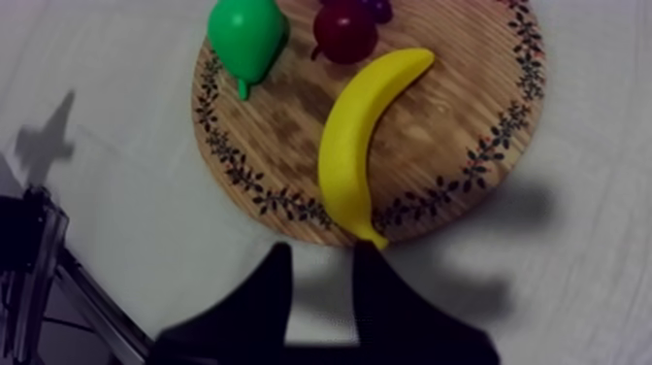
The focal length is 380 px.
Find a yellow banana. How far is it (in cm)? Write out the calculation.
Pixel: (376, 85)
Edge pixels: (345, 228), (389, 53)
Span in the image = sqrt((389 - 345)**2 + (228 - 53)**2) = 180 px
Real span ~ 12.5 cm
Distance = focal length * real span / span in the image = 380 * 12.5 / 180 = 26.4 cm
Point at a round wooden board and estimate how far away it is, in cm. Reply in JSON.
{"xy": [453, 135], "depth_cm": 25.7}
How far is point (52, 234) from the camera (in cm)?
35.8
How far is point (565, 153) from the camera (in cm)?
23.8
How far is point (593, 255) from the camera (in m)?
0.220
